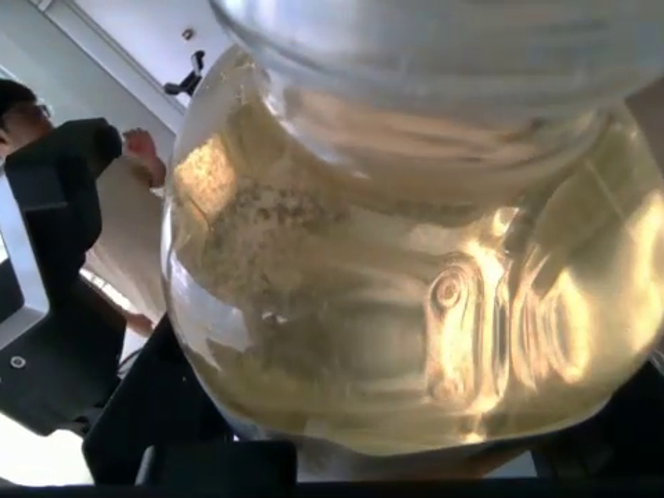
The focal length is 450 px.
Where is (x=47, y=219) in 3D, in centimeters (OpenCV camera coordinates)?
(-14.8, -1.6, 23.1)

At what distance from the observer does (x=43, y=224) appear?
0.762ft

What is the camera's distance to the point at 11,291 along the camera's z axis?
267 mm

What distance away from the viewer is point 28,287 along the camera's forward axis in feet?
0.832

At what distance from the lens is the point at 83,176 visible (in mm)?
227

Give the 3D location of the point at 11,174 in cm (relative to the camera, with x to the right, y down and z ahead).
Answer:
(-15.3, -3.6, 21.1)

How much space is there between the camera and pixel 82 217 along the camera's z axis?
0.790 ft

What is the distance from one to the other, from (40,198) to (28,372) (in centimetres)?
14.5

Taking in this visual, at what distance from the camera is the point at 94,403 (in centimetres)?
30.8

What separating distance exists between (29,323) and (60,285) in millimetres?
33

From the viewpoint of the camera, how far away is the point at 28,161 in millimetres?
212

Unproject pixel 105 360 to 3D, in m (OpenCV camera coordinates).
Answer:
(-0.156, 0.077, 0.308)

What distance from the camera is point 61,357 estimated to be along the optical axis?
294 mm

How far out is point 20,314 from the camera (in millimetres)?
268

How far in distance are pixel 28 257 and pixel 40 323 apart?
0.051 m
